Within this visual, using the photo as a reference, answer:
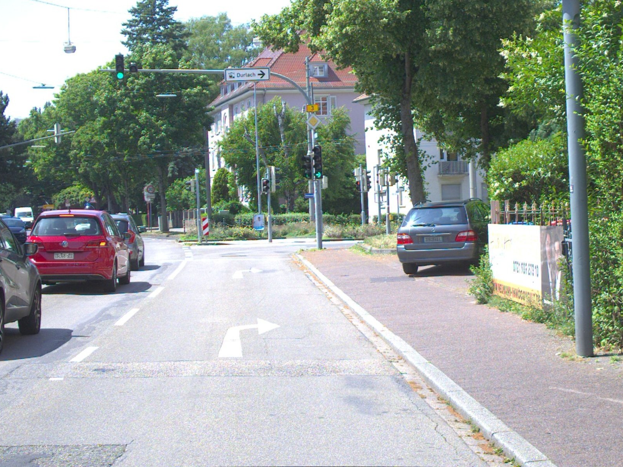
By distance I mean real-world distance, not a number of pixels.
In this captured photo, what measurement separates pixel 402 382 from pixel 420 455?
3.56 metres

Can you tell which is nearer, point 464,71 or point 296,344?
point 296,344

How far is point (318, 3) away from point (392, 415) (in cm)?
2905

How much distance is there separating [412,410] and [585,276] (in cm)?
441

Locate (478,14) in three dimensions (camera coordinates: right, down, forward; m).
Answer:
(4.43, -5.78, 35.34)

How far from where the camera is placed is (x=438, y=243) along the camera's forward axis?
87.3 ft

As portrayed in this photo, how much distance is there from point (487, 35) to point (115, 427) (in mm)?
27522

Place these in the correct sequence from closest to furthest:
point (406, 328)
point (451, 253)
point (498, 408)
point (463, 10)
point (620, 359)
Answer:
1. point (498, 408)
2. point (620, 359)
3. point (406, 328)
4. point (451, 253)
5. point (463, 10)

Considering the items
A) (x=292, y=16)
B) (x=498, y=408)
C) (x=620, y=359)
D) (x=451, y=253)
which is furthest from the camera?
(x=292, y=16)

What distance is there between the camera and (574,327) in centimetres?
1363

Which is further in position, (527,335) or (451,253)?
(451,253)

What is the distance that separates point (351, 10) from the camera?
3463 cm

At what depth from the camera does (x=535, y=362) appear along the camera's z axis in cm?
1265

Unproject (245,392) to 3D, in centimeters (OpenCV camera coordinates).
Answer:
(-56, 134, 1127)

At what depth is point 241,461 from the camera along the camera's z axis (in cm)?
819

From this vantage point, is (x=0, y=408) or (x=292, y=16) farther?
(x=292, y=16)

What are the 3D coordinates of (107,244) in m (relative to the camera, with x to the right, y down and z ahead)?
(-3.83, 0.20, 25.07)

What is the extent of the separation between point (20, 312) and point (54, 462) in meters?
6.69

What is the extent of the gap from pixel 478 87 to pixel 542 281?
20.8m

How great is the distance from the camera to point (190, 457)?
8.38 m

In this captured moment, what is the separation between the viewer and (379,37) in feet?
114

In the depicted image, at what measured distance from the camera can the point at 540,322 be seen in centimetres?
1602

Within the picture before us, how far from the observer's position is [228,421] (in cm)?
971
